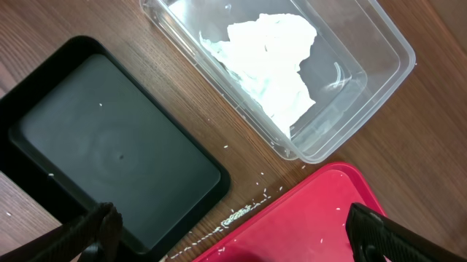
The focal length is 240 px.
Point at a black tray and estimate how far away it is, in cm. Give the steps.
Location: (96, 148)
Opposite edges: (24, 80), (181, 237)
Span in pixels = √((181 - 24)² + (237 - 80)²) = 222 px
Actual span ≈ 28.0 cm
Distance from the camera = focal length × actual span / span in pixels = 240 × 28.0 / 222 = 30.3 cm
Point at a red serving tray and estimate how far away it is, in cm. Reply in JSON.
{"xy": [294, 232], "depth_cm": 36.2}
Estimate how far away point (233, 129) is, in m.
0.347
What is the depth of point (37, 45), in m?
0.307
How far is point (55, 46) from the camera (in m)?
0.310
